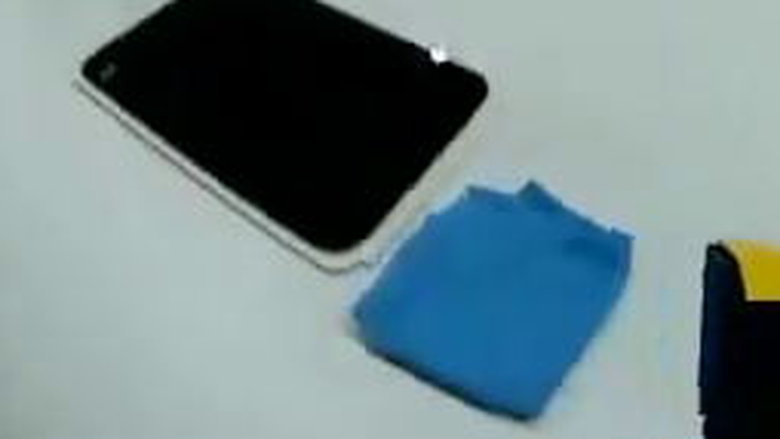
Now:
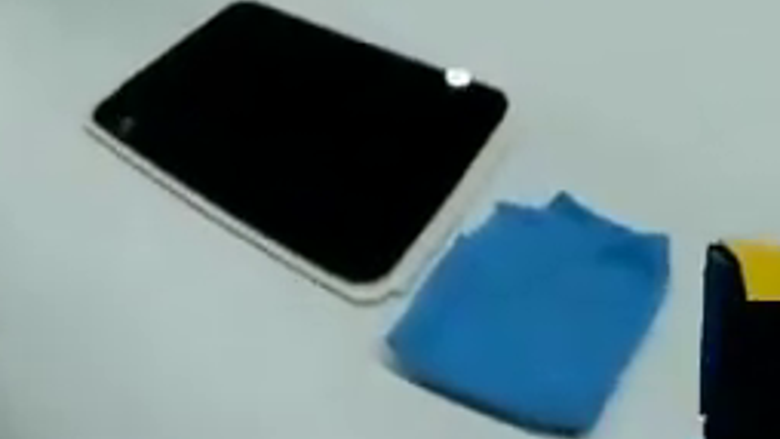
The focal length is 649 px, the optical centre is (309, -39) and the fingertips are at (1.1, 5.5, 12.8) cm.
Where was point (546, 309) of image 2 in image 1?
[509, 294]
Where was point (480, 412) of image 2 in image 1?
[441, 391]
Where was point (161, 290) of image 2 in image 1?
[140, 246]
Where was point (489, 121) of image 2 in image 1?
[469, 103]
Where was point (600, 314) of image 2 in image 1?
[560, 304]
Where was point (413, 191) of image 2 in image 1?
[388, 167]
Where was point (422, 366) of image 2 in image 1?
[385, 340]
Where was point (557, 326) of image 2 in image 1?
[519, 313]
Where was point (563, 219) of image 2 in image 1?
[531, 207]
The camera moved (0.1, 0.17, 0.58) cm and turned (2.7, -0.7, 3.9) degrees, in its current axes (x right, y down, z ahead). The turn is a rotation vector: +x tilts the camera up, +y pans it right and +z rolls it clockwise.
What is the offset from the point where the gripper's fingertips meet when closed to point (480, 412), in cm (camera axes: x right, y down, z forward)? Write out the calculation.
Match in image 1: (441, 391)
Lens distortion: too large to triangulate
Depth ≈ 21.8 cm
Right of the camera ≈ 7.2 cm
Down from the camera ≈ 19.0 cm
Offset = (right, down, depth) − fingertips = (7.2, 19.0, 21.8) − (1.1, 5.5, 12.8) = (6.1, 13.5, 9.0) cm
Between the fingers? no
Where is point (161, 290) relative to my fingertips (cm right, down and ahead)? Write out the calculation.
Match in image 1: (140, 246)
Lens distortion: too large to triangulate
Depth ≈ 29.2 cm
Right of the camera ≈ -7.5 cm
Down from the camera ≈ 16.6 cm
Offset = (right, down, depth) − fingertips = (-7.5, 16.6, 29.2) − (1.1, 5.5, 12.8) = (-8.6, 11.1, 16.4) cm
Between the fingers? no
